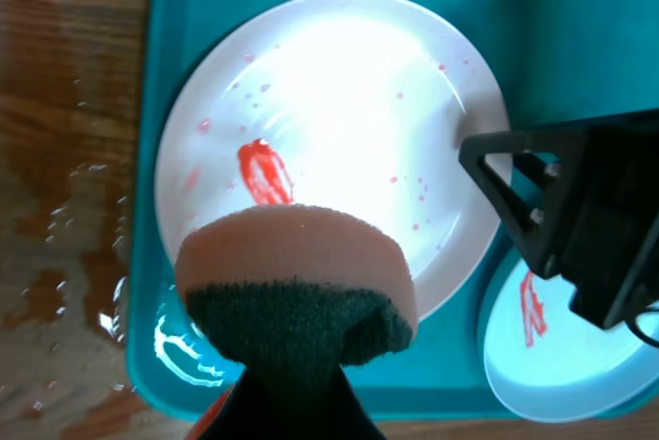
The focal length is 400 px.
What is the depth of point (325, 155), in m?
0.211
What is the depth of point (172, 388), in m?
0.235
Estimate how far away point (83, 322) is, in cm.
22.1
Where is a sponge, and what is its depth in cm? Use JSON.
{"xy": [294, 281], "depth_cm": 7.1}
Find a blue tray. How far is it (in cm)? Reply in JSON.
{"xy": [585, 62], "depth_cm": 22.5}
